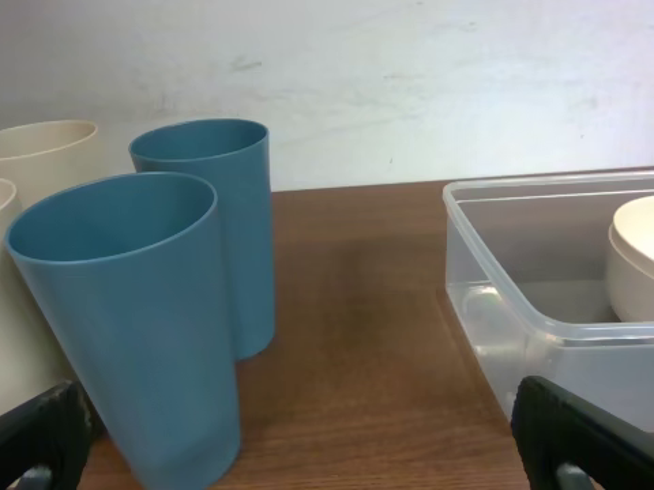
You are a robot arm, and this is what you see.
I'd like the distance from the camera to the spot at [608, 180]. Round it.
37 cm

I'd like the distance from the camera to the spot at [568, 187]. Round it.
37 cm

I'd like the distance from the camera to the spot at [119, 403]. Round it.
20 cm

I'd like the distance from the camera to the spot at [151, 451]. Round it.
22 cm

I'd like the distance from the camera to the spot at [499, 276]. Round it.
26 cm

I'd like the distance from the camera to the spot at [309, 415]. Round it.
30 cm

